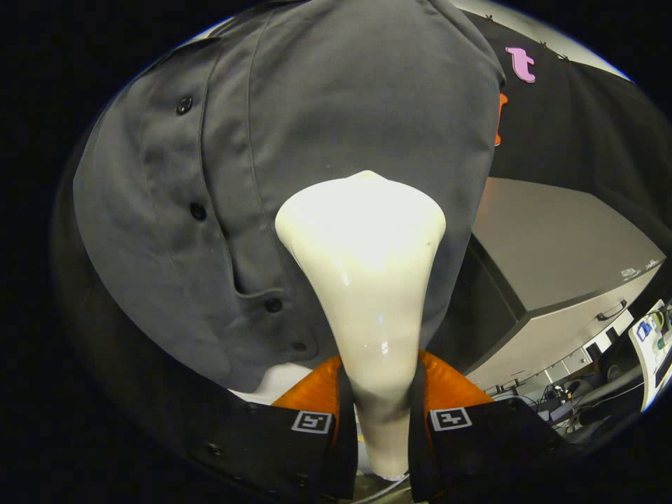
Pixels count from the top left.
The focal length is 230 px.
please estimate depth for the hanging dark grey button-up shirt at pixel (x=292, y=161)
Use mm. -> 130 mm
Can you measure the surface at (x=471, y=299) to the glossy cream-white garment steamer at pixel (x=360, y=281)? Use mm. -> 149 mm
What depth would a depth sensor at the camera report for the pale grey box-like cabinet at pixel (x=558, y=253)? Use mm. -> 162 mm
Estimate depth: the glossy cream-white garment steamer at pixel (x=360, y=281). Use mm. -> 110 mm
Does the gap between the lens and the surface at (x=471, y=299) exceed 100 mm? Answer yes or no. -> Yes
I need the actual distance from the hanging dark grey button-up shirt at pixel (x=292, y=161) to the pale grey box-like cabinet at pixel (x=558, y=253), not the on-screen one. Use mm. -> 278 mm
